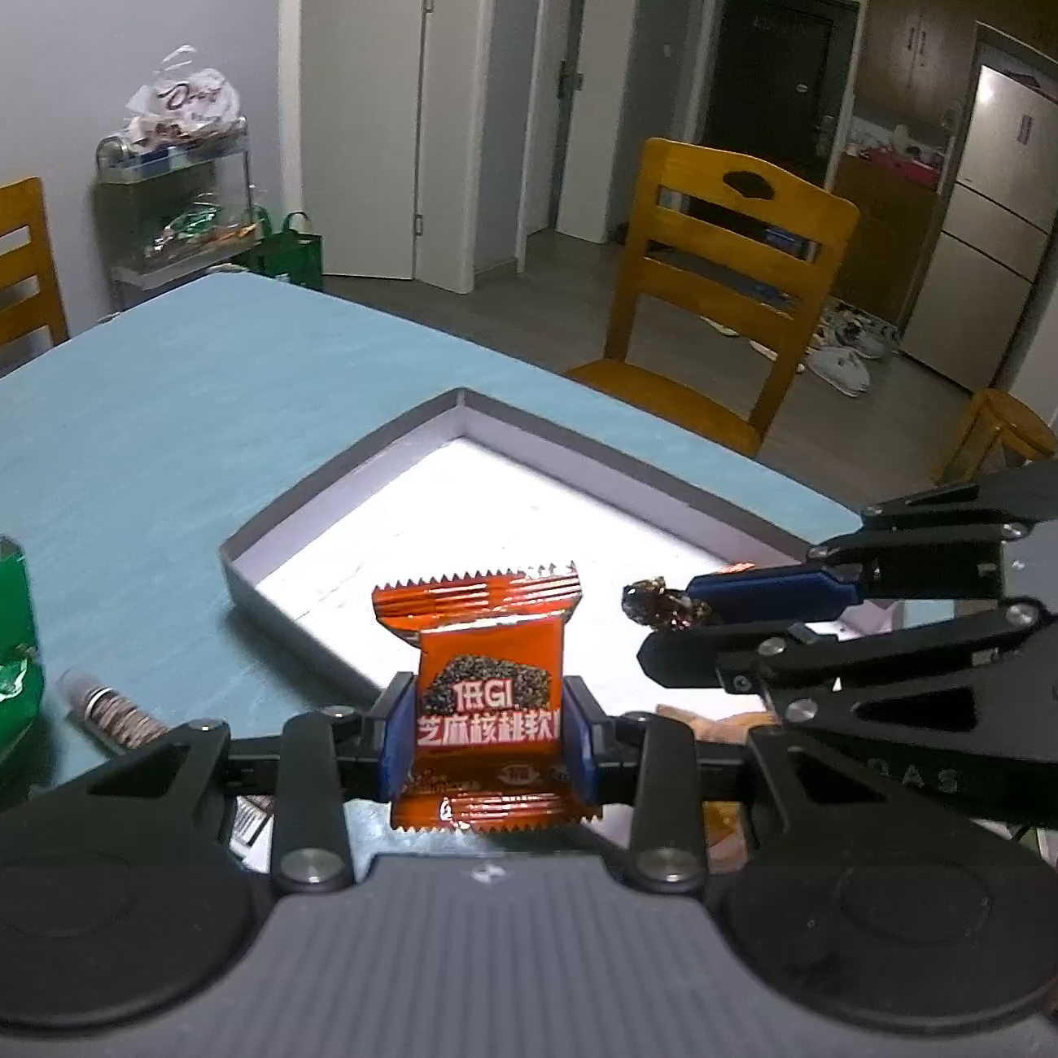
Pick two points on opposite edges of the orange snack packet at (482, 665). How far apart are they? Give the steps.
Actual size: about 6.5 cm
Opposite edges: (475, 575), (496, 830)
Size in the image = sqrt((496 - 475)^2 + (830 - 575)^2) = 256 px
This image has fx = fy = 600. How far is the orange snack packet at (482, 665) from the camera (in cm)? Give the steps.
Depth = focal length * actual size / size in the image = 600 * 6.5 / 256 = 15.2 cm
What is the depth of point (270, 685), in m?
0.26
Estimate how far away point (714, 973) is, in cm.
4.0
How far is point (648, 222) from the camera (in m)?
0.98
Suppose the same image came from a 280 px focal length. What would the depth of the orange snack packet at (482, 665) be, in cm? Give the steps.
Depth = focal length * actual size / size in the image = 280 * 6.5 / 256 = 7.1 cm
